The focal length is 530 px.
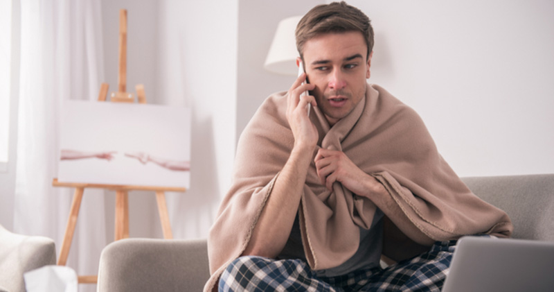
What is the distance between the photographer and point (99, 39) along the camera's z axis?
3562 mm

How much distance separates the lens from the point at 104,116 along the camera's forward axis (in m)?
2.84

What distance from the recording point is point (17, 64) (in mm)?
3320

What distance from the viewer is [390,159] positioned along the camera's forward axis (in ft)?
4.88

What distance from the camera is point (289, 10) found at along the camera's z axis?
3049mm

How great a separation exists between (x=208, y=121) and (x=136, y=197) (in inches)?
37.2

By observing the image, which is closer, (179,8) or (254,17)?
(254,17)

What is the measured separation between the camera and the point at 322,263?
1265 mm

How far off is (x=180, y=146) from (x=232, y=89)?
427mm

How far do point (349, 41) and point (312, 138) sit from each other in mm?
284

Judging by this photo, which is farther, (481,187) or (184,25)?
(184,25)

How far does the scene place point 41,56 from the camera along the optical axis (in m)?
3.32

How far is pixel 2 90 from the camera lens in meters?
3.26

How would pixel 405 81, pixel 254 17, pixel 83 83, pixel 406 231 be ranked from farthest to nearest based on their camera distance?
1. pixel 83 83
2. pixel 254 17
3. pixel 405 81
4. pixel 406 231

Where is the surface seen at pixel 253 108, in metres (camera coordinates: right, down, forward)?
(-0.13, -0.20, 2.92)

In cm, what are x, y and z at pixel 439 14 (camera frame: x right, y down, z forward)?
(65, -53, 215)

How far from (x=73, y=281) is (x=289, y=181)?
124 cm

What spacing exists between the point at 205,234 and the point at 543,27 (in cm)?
223

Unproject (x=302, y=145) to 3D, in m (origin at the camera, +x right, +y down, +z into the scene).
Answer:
(0.07, 0.00, 1.38)

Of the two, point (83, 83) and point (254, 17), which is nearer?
point (254, 17)

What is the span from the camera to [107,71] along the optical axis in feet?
12.2

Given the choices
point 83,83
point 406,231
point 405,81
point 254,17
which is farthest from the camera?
point 83,83

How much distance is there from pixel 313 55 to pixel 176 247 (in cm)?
77
